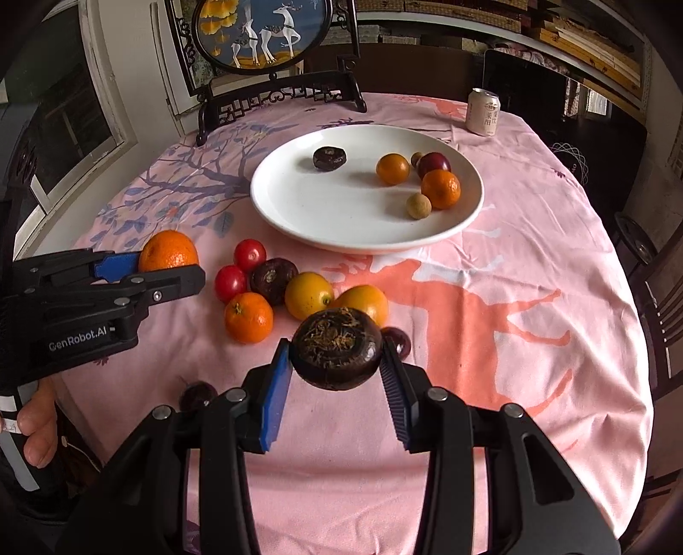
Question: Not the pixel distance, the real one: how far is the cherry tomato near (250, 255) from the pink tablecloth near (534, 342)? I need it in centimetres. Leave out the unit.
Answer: 24.5

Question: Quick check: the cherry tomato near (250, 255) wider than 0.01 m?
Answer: Yes.

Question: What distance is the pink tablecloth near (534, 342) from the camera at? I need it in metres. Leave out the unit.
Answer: 0.161

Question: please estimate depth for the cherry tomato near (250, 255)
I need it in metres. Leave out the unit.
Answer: 0.213

